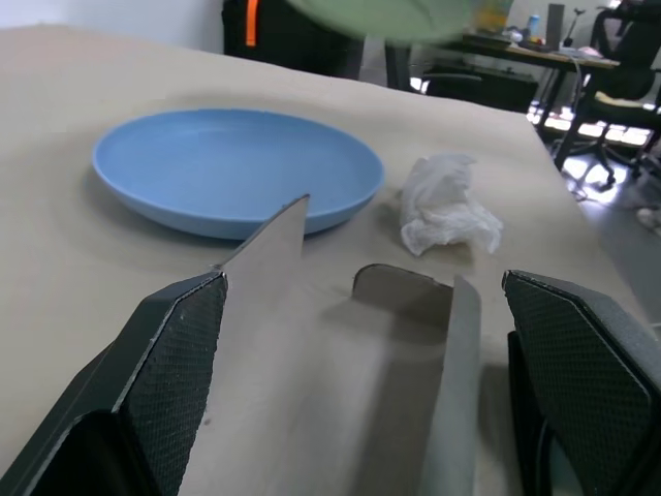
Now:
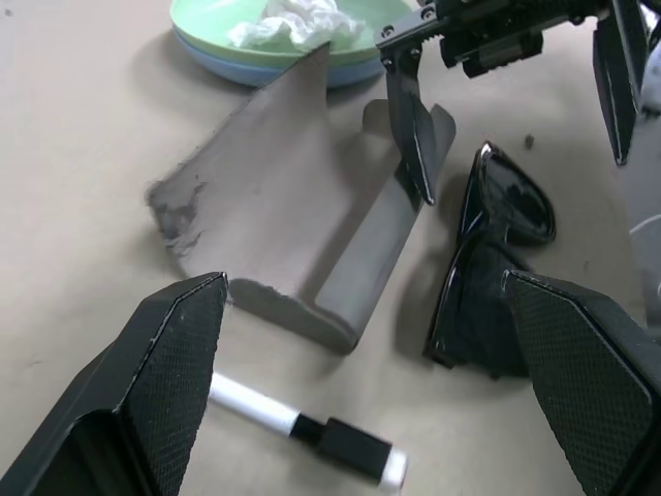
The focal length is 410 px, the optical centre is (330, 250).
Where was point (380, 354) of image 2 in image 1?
out of view
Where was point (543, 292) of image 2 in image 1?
on the gripper
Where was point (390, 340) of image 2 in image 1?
out of view
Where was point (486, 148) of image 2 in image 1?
hidden
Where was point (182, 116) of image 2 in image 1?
[102, 276]
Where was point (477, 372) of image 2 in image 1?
out of view
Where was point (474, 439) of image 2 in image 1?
out of view
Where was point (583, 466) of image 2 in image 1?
on the gripper
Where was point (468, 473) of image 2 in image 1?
out of view
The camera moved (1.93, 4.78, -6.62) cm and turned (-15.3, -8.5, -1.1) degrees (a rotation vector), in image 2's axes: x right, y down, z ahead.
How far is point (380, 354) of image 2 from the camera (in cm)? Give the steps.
Match in image 1: out of view, so can't triangulate
Estimated depth: about 17.1 cm
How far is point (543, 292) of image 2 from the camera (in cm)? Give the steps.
Match in image 1: it moves with the camera, so can't triangulate
Estimated depth: about 8.4 cm
